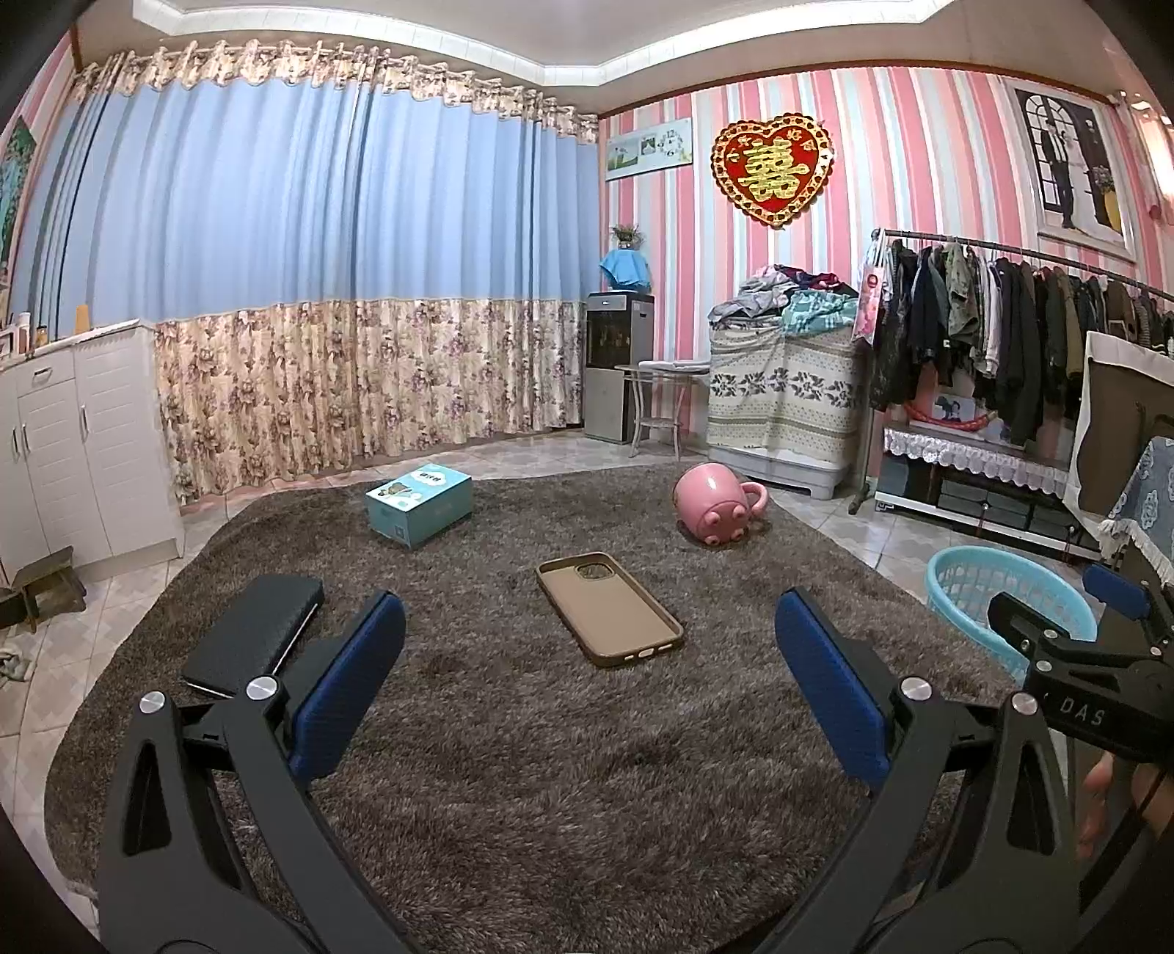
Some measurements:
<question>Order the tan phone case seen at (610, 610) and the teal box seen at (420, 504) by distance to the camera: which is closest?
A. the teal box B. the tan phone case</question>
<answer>B.</answer>
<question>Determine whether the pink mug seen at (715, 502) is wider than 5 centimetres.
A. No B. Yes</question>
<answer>B.</answer>
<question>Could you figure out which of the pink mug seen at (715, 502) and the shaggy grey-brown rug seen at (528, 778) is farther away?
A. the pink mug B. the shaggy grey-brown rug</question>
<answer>A.</answer>
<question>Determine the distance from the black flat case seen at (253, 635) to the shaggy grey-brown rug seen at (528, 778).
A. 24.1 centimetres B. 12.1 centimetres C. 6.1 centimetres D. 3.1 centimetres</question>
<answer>A.</answer>
